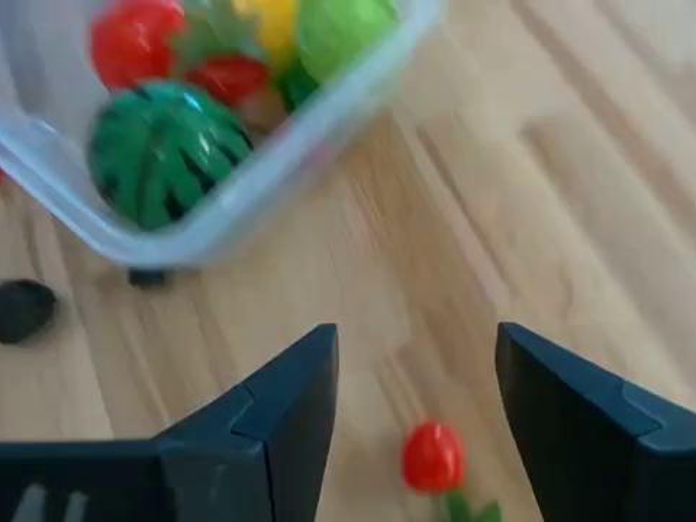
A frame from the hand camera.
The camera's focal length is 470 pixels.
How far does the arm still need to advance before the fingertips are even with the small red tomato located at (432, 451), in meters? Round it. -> 0.04 m
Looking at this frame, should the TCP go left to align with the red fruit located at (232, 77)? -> Yes
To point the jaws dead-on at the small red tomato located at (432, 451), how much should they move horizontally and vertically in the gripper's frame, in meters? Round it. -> Right: 0.01 m, down: 0.07 m
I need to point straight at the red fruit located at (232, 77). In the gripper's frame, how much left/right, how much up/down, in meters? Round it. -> Left: 0.07 m, up: 0.06 m
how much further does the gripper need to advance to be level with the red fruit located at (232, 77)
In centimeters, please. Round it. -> 12 cm
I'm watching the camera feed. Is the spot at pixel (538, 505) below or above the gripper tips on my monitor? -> Below
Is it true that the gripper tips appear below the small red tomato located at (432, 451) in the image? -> No
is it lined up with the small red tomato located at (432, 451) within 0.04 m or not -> No
